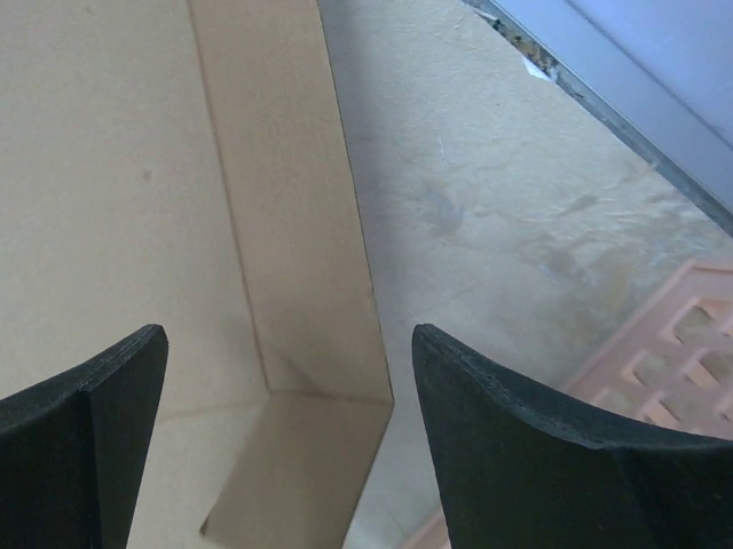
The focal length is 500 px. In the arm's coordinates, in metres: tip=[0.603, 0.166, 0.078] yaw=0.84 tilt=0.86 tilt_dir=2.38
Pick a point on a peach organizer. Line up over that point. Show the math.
Peach organizer: at (677, 374)
Going straight down, the gripper lands at: (285, 317)
Offset right in the image ~ 0.136 m
Offset up in the image ~ -0.019 m
Image right, in the arm's axes = (cos(yaw), sin(yaw)) = (cos(0.84), sin(0.84)) = (0.667, 0.745)
Image up, in the arm's axes = (-sin(yaw), cos(yaw)) = (-0.745, 0.667)
Move = offset right * image right + offset up * image up = 0.136 * (0.667, 0.745) + (-0.019) * (-0.745, 0.667) = (0.105, 0.089) m
New position = tip + move = (0.603, 0.166) + (0.105, 0.089) = (0.708, 0.255) m
Length of the move = sqrt(0.105**2 + 0.089**2) = 0.138 m
Already lined up (within 0.02 m)? 0.138 >= 0.02, so no
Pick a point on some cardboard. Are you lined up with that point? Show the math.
Cardboard: at (76, 174)
Going straight down, the gripper lands at: (285, 317)
Offset right in the image ~ -0.083 m
Offset up in the image ~ 0.056 m
Image right, in the arm's axes = (cos(yaw), sin(yaw)) = (cos(0.84), sin(0.84)) = (0.667, 0.745)
Image up, in the arm's axes = (-sin(yaw), cos(yaw)) = (-0.745, 0.667)
Move = offset right * image right + offset up * image up = -0.083 * (0.667, 0.745) + 0.056 * (-0.745, 0.667) = (-0.097, -0.024) m
New position = tip + move = (0.603, 0.166) + (-0.097, -0.024) = (0.506, 0.142) m
Length of the move = sqrt((-0.097)**2 + (-0.024)**2) = 0.100 m
Lined up (within 0.02 m)? 0.100 >= 0.02, so no
